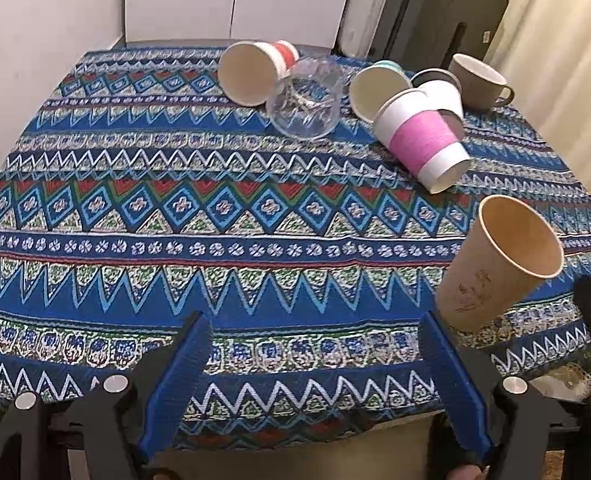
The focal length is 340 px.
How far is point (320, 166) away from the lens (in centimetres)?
31.9

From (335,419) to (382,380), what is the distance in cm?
3.8

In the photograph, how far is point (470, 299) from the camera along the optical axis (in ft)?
0.671

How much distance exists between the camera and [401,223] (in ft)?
0.961

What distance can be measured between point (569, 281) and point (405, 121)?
0.820 ft

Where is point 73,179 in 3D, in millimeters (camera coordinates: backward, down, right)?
(-260, -52, -201)

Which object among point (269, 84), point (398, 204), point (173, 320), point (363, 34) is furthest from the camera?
point (363, 34)

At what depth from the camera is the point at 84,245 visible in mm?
224

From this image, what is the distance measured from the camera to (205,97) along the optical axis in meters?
0.366

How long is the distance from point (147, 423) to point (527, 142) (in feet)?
2.048

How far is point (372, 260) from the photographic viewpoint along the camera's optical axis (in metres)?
0.262

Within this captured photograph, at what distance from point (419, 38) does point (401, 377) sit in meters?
1.174

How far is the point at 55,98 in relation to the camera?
1.087 feet

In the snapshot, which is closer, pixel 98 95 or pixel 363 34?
pixel 98 95

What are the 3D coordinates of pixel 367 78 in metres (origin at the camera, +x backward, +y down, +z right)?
(-0.356, -0.184, 0.080)

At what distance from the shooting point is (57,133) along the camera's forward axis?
0.961 feet

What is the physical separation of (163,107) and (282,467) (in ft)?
1.865

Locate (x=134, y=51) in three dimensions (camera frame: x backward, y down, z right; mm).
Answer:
(-427, -284, -252)

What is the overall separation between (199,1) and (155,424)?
1607 millimetres

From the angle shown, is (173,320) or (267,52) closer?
(173,320)

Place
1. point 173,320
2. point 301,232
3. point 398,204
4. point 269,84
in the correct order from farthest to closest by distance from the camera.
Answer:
point 269,84 → point 398,204 → point 301,232 → point 173,320

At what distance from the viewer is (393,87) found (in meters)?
0.355

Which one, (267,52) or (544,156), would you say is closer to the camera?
(267,52)
